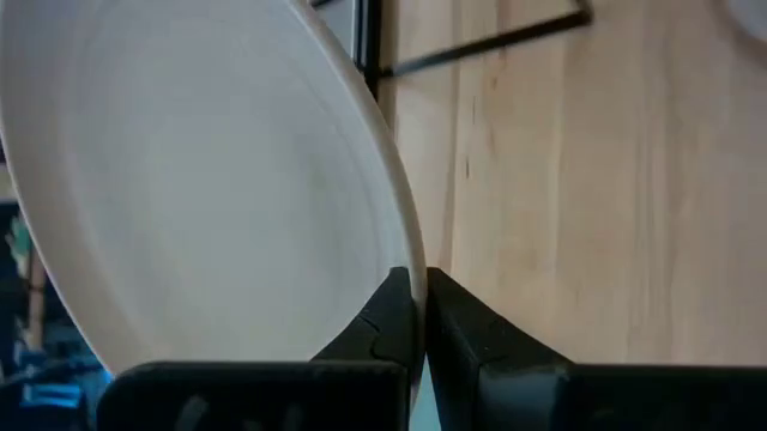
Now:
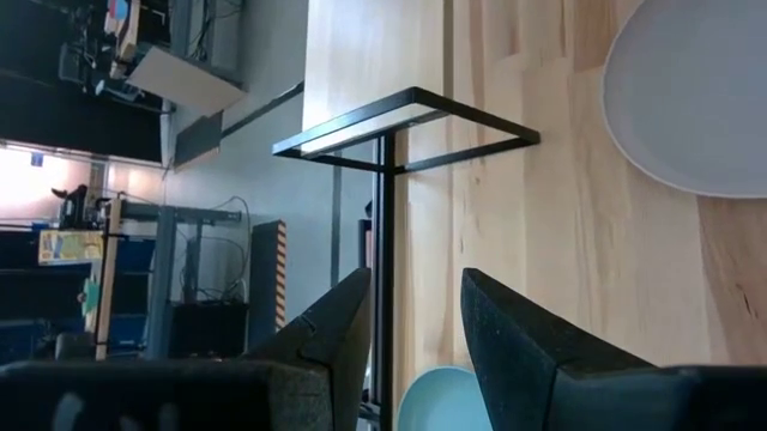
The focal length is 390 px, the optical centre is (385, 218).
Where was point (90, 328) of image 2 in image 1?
[22, 275]
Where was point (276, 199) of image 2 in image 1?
hidden
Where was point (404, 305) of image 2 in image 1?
hidden
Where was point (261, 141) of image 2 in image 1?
hidden
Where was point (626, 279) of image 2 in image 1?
[713, 207]
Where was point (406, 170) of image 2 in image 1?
[394, 74]
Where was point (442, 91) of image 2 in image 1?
out of view
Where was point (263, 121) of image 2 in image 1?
hidden
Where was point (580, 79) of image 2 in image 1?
out of view
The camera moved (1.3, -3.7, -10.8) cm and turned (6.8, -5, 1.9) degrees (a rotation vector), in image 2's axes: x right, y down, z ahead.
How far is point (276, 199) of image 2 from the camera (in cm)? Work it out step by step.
Same point in image 1: hidden, so can't triangulate
Depth by eye ≈ 268.4 cm
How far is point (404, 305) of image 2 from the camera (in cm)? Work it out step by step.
Same point in image 1: hidden, so can't triangulate
Depth by eye ≈ 49.0 cm
